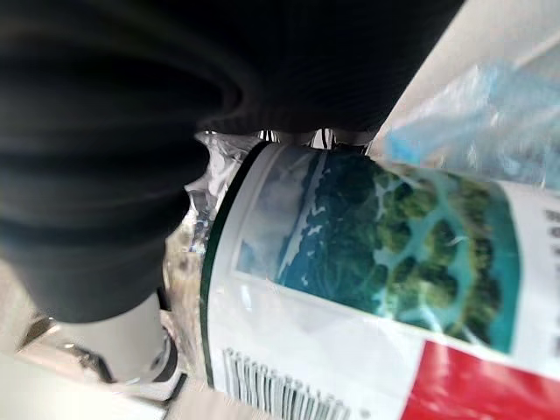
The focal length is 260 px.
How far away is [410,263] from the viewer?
63 millimetres

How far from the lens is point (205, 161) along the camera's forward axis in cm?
6.2

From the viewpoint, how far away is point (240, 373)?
7.5 cm

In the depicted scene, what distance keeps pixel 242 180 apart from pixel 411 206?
47 millimetres

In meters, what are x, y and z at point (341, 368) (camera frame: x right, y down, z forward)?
(0.017, 0.036, 0.064)

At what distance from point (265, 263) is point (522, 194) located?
0.07 m

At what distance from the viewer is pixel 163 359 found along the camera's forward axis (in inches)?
3.41

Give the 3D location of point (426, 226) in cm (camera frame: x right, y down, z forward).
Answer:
(3.9, 0.1, 6.6)

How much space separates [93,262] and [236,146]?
49 mm

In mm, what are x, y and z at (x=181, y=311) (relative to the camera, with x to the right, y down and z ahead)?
(-27, 28, 80)

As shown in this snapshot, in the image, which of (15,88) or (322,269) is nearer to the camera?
(15,88)

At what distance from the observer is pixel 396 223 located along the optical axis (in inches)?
2.67

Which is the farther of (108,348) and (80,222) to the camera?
(108,348)

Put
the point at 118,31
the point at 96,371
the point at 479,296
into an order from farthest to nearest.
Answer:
the point at 96,371 → the point at 479,296 → the point at 118,31

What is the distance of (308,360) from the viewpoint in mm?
66

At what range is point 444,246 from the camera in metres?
0.06

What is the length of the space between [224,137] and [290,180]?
0.081ft

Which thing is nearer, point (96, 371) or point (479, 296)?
point (479, 296)

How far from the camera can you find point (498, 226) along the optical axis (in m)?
0.06

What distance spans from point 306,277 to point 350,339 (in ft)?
0.06

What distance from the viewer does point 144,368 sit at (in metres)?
0.08

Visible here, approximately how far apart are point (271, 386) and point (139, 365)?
0.136 feet

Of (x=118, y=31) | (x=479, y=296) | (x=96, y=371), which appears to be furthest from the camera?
(x=96, y=371)
